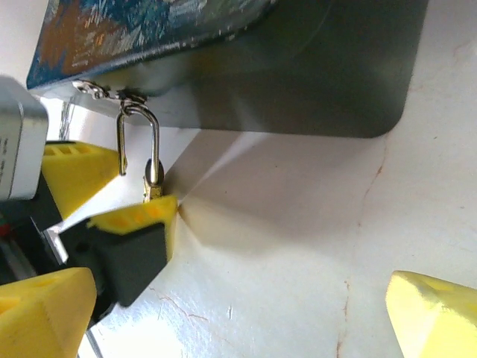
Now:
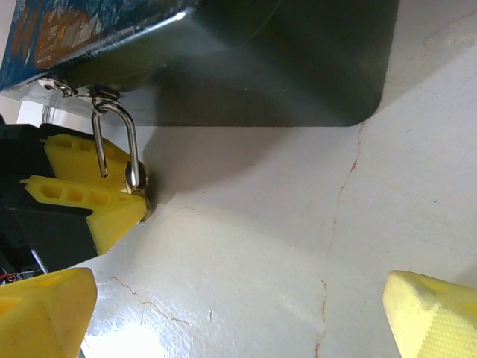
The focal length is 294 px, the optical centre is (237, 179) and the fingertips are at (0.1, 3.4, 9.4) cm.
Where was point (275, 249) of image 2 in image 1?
[298, 250]
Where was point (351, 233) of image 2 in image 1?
[376, 236]
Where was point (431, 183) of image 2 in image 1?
[459, 188]
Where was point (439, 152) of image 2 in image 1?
[467, 159]
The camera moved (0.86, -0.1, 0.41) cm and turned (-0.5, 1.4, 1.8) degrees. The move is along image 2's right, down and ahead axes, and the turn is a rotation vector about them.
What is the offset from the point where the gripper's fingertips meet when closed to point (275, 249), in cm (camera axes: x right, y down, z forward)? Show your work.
In image 1: (298, 250)
Lens distortion: small
Corrected for the turn = (298, 250) rotated by (0.5, -1.4, -1.8) degrees = (293, 245)
Shift in x = 293 - 275 = 18 px
Pixels from centre = 293 - 237 = 56 px
Depth = (focal length × move right - pixels from centre × move ahead) / shift = (294 × 0.86 - 56 × 0.41) / 18 = (252.84 - 22.96) / 18 = 229.88 / 18 = 12.8 cm
Right of the camera = (x - centre x) × depth / focal length = (275 - 237) × 12.8 / 294 = 1.7 cm
Down from the camera = (y - centre y) × depth / focal length = (249 - 179) × 12.8 / 294 = 3.0 cm
Offset = (right, down, depth) - fingertips = (1.7, 3.0, 12.8) - (0.1, 3.4, 9.4) = (1.6, -0.4, 3.4) cm
Would closing now pinch that exact spot? no
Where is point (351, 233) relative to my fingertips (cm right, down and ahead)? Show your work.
In image 1: (376, 236)
Lens distortion: small
Corrected for the turn = (376, 236) rotated by (0.5, -1.4, -1.8) degrees = (369, 228)
Shift in x = 369 - 351 = 18 px
Pixels from centre = 369 - 237 = 132 px
Depth = (focal length × move right - pixels from centre × move ahead) / shift = (294 × 0.86 - 132 × 0.41) / 18 = (252.84 - 54.12) / 18 = 198.72 / 18 = 11.0 cm
Right of the camera = (x - centre x) × depth / focal length = (351 - 237) × 11.0 / 294 = 4.3 cm
Down from the camera = (y - centre y) × depth / focal length = (233 - 179) × 11.0 / 294 = 2.0 cm
Offset = (right, down, depth) - fingertips = (4.3, 2.0, 11.0) - (0.1, 3.4, 9.4) = (4.2, -1.4, 1.6) cm
Would closing now pinch that exact spot? no
